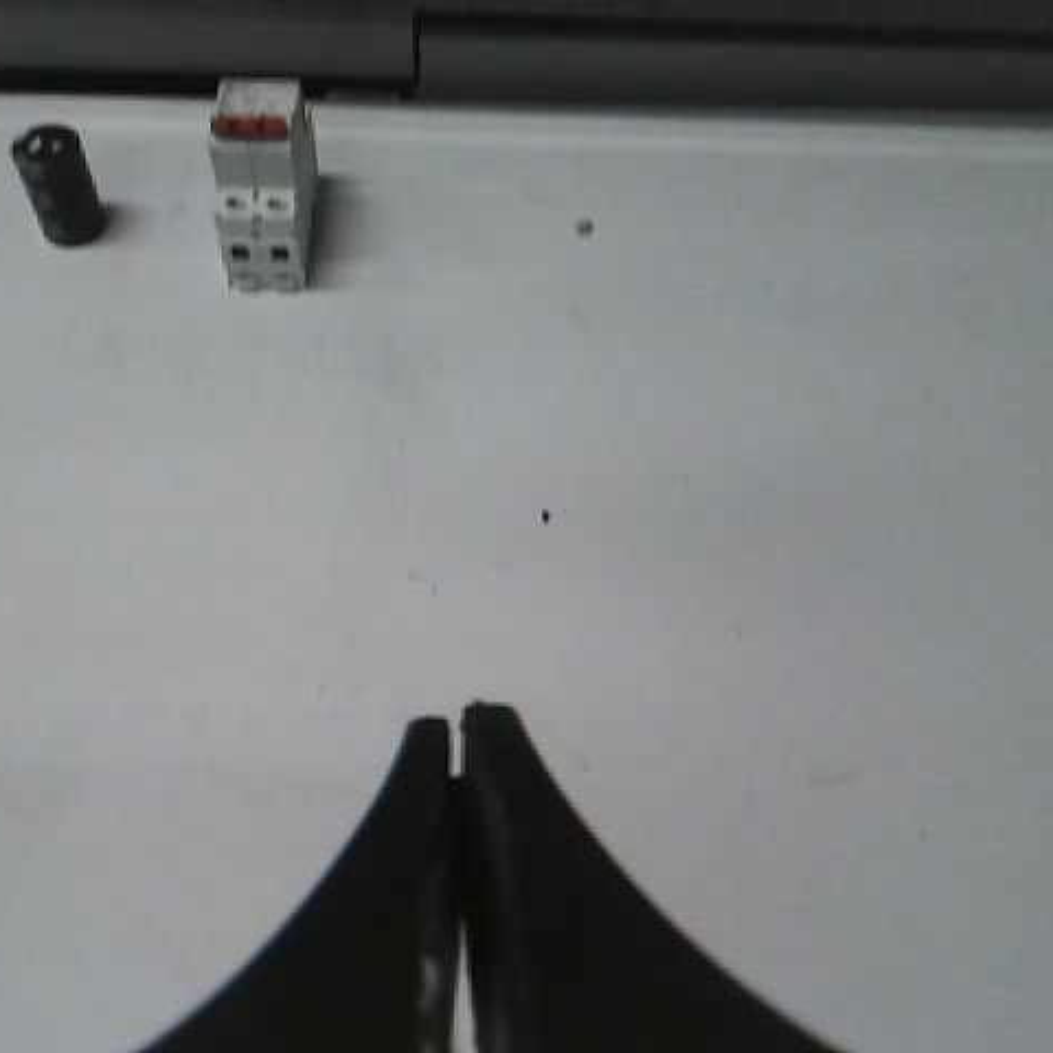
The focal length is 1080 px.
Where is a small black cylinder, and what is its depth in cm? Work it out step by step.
Location: (49, 154)
Opposite edges: (28, 196), (88, 174)
Size in the image = sqrt((88 - 28)^2 + (196 - 174)^2) = 64 px
Real size: about 2.8 cm
Distance from the camera = focal length * real size / size in the image = 1080 * 2.8 / 64 = 47.2 cm
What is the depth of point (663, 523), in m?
0.42
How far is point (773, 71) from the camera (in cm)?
55.8
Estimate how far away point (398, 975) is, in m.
0.07
